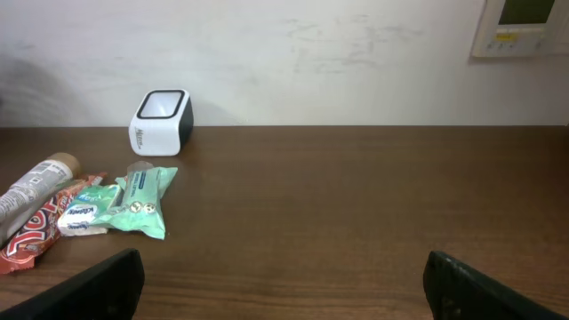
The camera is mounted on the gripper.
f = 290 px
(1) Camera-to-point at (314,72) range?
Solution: About 58.7 cm
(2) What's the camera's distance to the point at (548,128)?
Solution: About 61.2 cm
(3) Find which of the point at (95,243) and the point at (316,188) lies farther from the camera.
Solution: The point at (316,188)
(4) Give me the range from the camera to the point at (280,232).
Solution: About 34.9 cm
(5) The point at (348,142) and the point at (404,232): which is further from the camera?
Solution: The point at (348,142)
